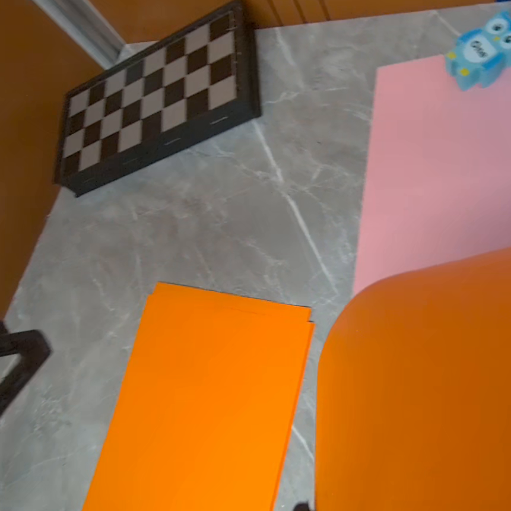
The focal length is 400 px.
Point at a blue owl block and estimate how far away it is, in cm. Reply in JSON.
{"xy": [495, 46], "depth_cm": 38.5}
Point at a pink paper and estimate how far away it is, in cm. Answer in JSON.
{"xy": [488, 165], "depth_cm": 37.3}
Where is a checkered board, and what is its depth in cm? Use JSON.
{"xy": [183, 91], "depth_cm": 51.3}
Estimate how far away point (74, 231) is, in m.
0.57
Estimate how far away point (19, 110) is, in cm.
59.9
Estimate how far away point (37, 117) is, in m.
0.62
